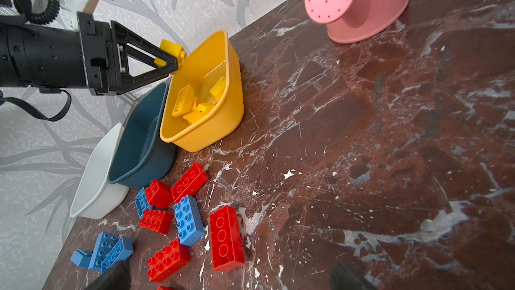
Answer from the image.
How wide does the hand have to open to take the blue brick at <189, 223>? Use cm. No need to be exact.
Roughly 4 cm.
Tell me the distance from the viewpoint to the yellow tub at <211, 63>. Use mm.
Roughly 492 mm.
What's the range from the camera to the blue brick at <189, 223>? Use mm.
Roughly 294 mm.
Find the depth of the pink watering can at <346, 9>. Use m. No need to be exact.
Roughly 0.17 m.
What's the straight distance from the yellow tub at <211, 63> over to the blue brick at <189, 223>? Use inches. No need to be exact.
Roughly 14 in.
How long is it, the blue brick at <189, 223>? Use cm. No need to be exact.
Roughly 7 cm.
